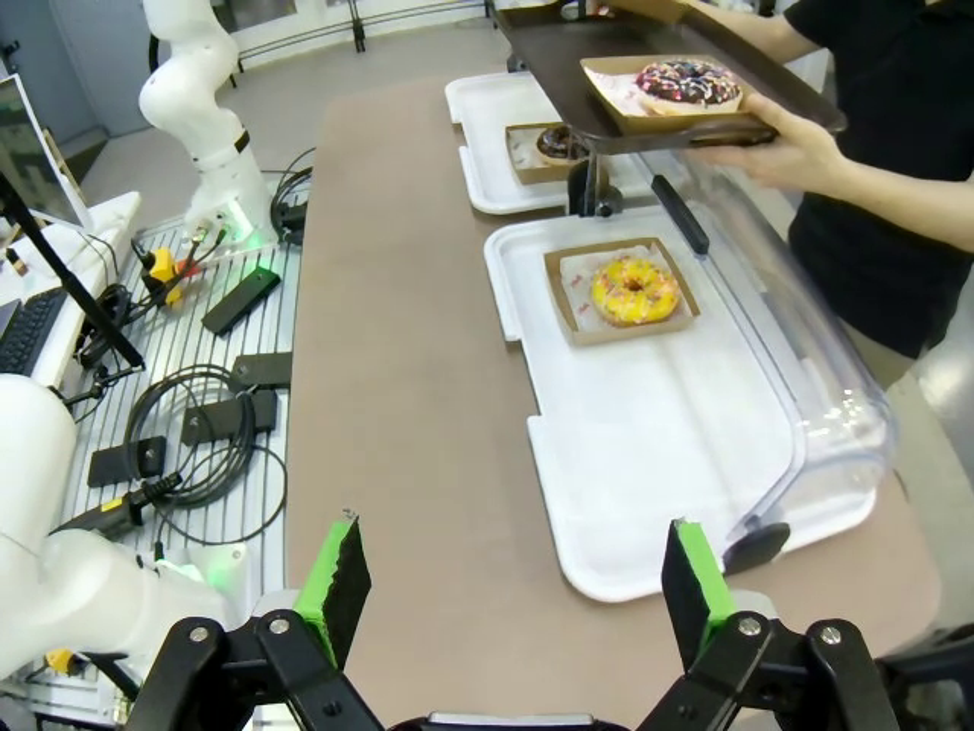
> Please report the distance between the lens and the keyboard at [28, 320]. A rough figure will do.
About 33 in.
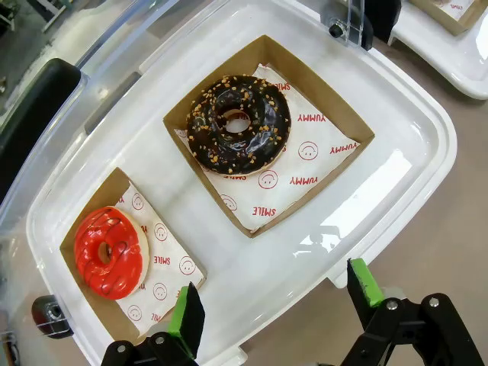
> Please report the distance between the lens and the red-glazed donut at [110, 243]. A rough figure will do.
About 9 in.
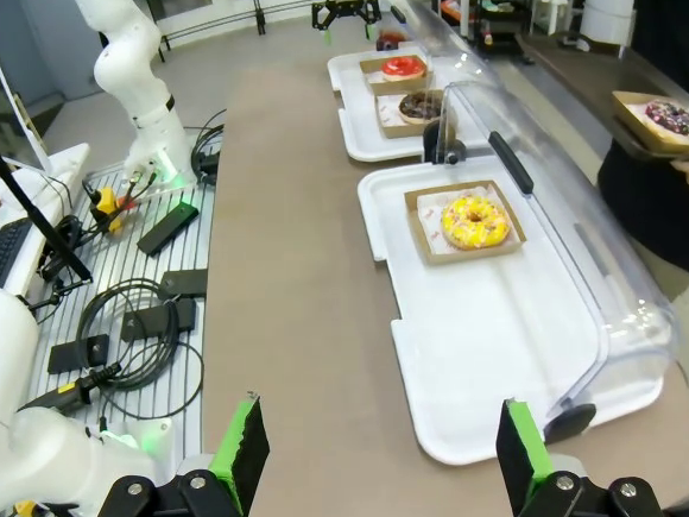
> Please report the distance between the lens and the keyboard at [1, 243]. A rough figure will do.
About 33 in.
